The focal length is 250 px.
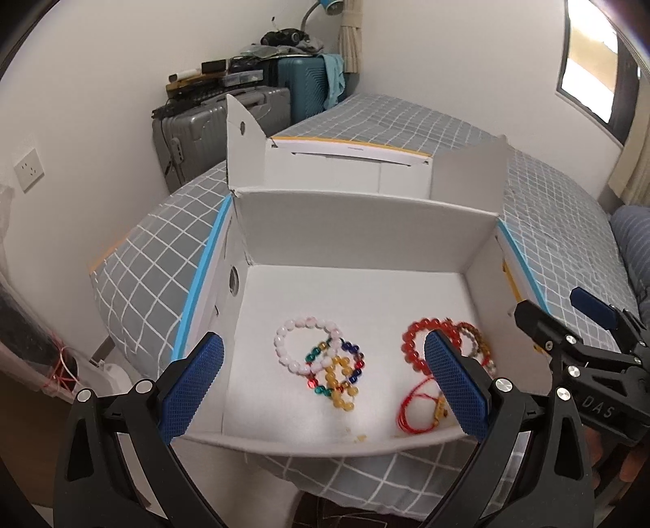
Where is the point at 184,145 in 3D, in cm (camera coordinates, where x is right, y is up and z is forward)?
(-37.6, 33.0, 54.2)

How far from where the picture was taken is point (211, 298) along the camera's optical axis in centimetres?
19.2

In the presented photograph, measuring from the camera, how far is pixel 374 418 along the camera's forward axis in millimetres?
219

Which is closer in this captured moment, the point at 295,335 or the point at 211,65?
the point at 295,335

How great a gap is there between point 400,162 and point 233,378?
0.471m

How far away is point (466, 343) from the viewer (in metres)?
0.275

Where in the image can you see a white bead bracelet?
[284,345]

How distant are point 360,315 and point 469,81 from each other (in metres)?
1.189

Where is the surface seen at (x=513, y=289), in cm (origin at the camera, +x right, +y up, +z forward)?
(22.6, -2.6, 23.2)

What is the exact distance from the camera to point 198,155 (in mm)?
560

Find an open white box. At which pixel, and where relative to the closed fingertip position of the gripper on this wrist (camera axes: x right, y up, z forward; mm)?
[365, 227], offset (50, 81, 154)

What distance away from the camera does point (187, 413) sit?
2.78 inches

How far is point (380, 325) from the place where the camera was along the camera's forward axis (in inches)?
11.39

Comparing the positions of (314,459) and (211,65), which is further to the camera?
(211,65)

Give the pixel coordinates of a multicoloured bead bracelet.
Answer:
(357, 356)

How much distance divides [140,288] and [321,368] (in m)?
0.276

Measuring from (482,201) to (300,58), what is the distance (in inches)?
33.74

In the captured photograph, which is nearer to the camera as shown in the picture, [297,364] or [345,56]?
[297,364]

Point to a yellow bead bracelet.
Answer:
[341, 385]

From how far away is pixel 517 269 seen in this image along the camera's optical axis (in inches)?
8.94

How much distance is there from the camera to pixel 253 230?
28.3 centimetres
